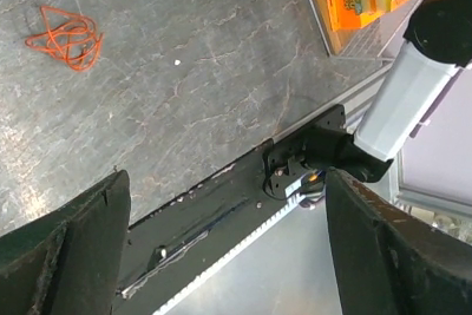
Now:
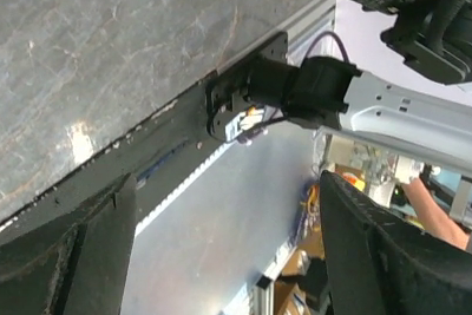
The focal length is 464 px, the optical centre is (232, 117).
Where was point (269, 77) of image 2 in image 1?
[323, 142]
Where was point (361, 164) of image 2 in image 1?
hidden
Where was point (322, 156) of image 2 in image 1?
hidden
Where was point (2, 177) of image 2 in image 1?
hidden
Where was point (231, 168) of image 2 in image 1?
[296, 231]
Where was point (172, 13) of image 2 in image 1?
[226, 90]
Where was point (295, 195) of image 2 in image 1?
hidden
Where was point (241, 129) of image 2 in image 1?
[303, 195]
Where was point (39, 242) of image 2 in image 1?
on the gripper
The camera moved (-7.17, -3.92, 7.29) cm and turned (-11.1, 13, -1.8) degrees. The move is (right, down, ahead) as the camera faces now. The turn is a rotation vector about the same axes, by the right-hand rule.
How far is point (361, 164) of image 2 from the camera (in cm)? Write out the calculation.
In image 1: hidden, so can't triangulate
Depth: about 103.7 cm
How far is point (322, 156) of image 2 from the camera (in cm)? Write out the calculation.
In image 1: hidden, so can't triangulate
Depth: about 104.2 cm
